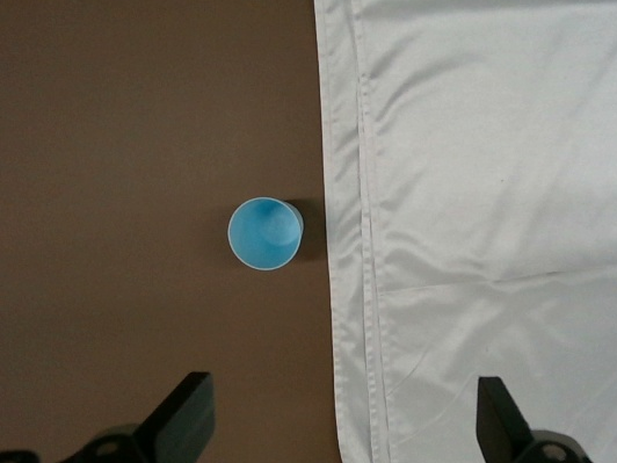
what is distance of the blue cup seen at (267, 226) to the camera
The z-distance from the camera to the blue cup seen at (267, 226) is 55.1 centimeters.
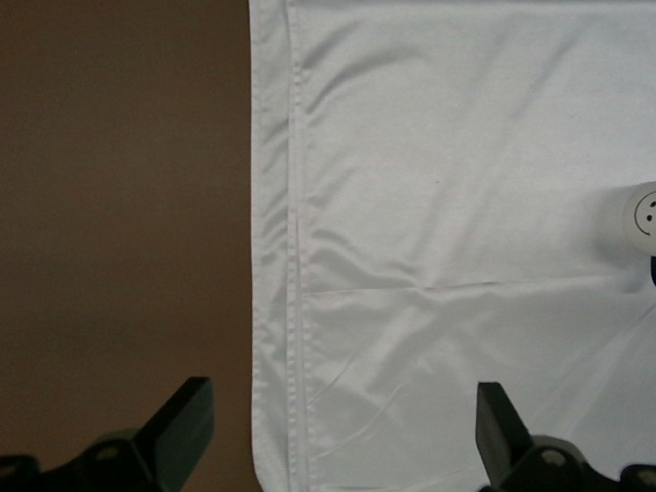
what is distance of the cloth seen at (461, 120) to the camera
The z-distance from the camera to the cloth seen at (461, 120) is 51.2 centimeters.
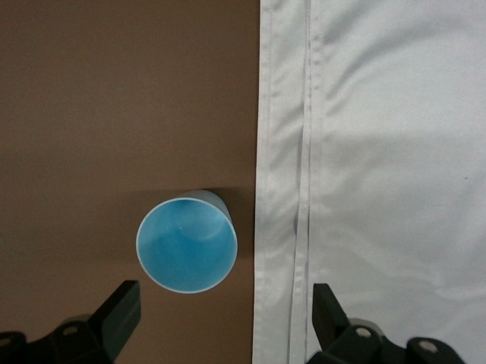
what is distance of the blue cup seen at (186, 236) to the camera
The z-distance from the camera to the blue cup seen at (186, 236) is 30.6 centimeters.
